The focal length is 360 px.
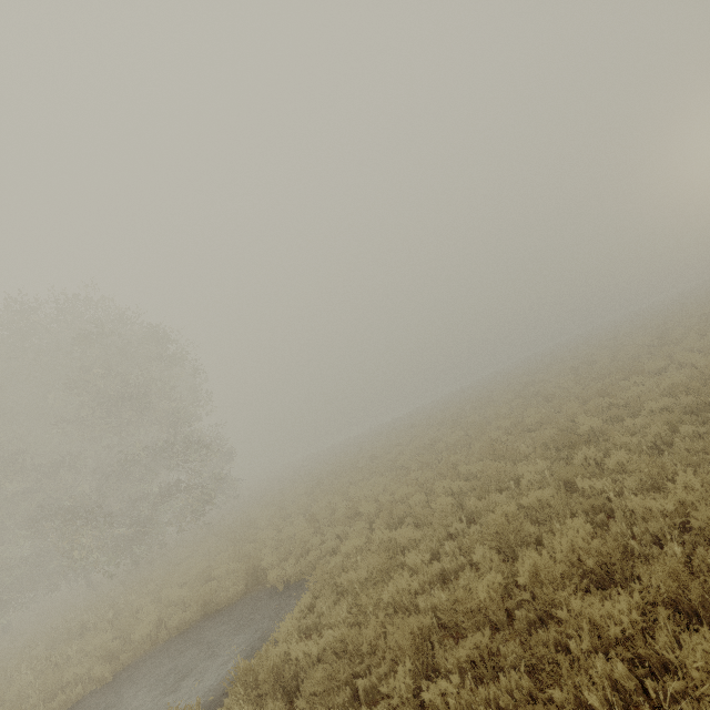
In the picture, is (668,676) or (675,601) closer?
(668,676)

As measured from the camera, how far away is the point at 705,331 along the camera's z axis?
50.7ft

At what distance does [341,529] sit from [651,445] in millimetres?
8457

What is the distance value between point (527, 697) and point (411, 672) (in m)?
1.33

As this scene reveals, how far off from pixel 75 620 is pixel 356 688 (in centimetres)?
1573

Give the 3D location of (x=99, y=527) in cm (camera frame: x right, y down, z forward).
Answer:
(-1172, 790, 1627)

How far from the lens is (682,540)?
5.05 meters

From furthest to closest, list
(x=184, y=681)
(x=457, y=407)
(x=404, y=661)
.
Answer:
(x=457, y=407) → (x=184, y=681) → (x=404, y=661)

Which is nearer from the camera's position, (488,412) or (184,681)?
(184,681)

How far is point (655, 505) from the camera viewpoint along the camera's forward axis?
5.19 m

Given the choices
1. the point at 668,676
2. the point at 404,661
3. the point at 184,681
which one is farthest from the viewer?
the point at 184,681

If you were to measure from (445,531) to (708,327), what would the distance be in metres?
18.0

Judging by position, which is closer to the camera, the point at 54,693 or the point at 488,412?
the point at 54,693

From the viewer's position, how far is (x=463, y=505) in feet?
31.8

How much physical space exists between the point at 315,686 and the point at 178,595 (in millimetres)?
9231

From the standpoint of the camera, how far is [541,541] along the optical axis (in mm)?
6309

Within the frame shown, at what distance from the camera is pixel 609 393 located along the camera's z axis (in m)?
12.5

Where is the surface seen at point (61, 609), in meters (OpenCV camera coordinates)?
(-15.12, 13.12, 18.30)

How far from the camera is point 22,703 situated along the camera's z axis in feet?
30.0

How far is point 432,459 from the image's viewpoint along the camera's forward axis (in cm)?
1498

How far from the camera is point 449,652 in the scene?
4.59 m

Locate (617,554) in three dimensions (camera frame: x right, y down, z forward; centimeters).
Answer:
(344, 261, 465)

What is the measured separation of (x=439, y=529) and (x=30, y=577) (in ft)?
78.7
